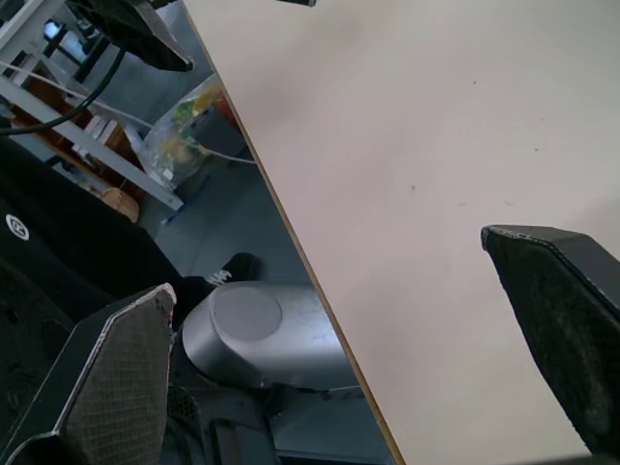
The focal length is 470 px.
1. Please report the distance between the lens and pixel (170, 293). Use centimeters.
10.5 cm
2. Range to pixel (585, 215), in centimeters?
16.2 cm
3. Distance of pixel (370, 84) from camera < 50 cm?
yes
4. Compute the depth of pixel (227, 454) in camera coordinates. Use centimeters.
28.7 cm
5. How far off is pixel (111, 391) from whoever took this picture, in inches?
2.8 in
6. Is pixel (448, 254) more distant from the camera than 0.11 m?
yes
